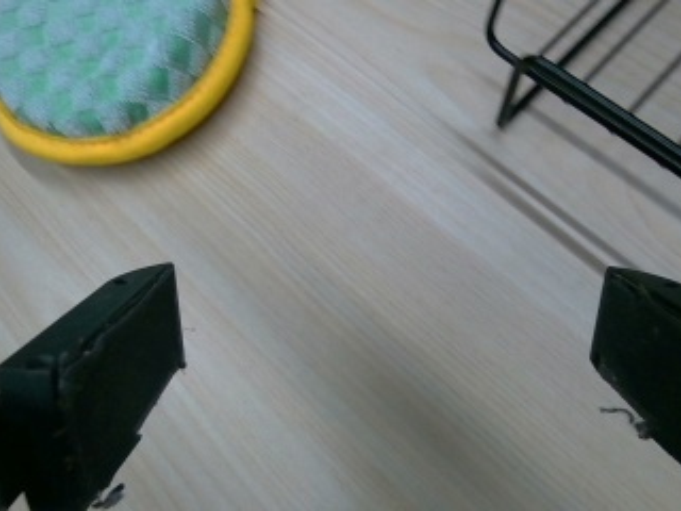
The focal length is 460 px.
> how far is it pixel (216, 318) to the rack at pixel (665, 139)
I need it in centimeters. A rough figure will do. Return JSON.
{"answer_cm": 16}
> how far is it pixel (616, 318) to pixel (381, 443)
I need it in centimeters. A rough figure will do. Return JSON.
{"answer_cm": 10}
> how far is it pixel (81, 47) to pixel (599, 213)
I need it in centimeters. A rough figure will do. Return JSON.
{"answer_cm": 21}
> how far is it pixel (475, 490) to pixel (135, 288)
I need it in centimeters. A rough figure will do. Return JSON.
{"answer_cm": 13}
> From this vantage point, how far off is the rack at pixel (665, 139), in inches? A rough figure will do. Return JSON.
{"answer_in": 5}
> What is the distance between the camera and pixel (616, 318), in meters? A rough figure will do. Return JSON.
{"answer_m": 0.09}
